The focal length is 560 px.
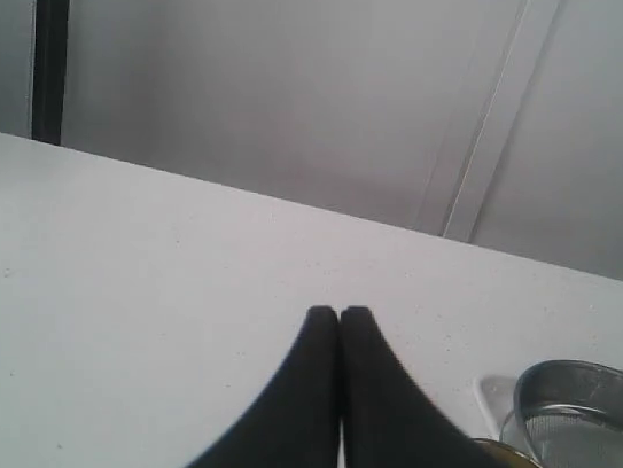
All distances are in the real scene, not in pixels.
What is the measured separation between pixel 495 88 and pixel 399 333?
2.207 ft

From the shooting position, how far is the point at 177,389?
39.8 cm

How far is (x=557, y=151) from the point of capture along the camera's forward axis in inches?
41.84

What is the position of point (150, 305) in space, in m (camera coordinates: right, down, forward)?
(-0.132, 0.058, 0.476)

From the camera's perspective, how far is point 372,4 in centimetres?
97.5

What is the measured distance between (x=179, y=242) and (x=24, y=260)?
0.14 meters

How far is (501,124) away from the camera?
3.435 feet

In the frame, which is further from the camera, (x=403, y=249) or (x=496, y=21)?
(x=496, y=21)

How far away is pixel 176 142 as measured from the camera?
43.75 inches

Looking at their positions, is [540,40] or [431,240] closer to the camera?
[431,240]

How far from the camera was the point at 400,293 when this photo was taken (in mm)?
586

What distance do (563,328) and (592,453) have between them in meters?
0.19

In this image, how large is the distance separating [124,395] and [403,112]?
2.646 ft

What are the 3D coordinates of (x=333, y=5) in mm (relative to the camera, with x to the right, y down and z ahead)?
(39, -406, 980)

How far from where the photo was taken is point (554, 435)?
428 mm

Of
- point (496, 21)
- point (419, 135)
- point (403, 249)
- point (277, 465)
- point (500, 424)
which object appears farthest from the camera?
point (419, 135)

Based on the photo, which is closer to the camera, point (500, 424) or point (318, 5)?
point (500, 424)

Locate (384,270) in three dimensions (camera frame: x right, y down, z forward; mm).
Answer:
(81, 40, 622)

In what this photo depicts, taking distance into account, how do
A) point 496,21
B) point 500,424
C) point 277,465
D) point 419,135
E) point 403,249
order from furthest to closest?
point 419,135 → point 496,21 → point 403,249 → point 500,424 → point 277,465

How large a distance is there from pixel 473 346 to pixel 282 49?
0.69 metres

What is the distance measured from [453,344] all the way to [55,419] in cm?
32.8

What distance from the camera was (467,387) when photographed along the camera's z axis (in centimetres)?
47.0

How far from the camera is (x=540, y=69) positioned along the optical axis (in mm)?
1000
